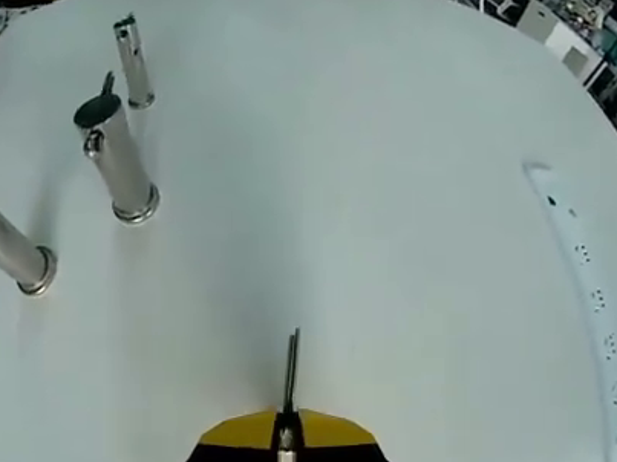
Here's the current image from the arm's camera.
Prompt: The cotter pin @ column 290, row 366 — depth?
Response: 12.8cm

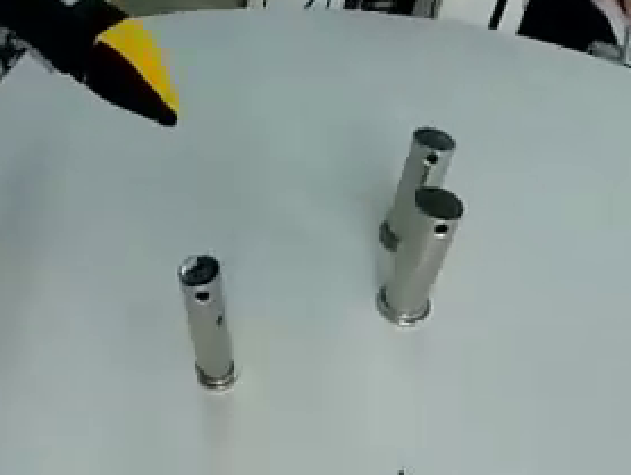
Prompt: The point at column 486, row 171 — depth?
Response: 31.4cm

